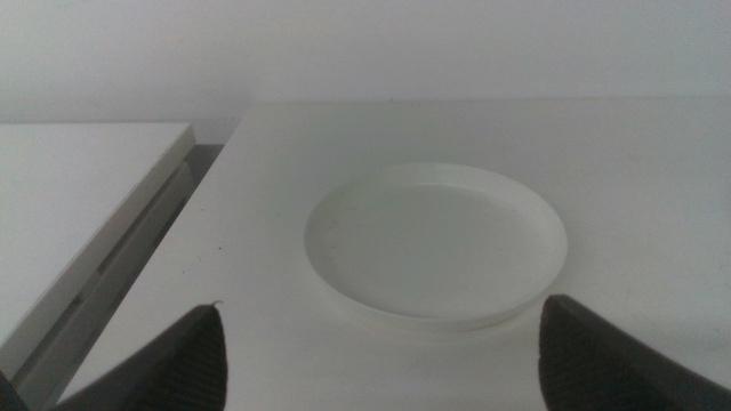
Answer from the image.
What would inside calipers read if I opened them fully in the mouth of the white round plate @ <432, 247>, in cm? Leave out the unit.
17.7
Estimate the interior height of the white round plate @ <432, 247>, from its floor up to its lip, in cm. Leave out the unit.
1.5
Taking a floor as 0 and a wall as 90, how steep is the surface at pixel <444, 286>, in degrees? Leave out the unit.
0
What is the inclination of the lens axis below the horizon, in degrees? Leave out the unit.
34
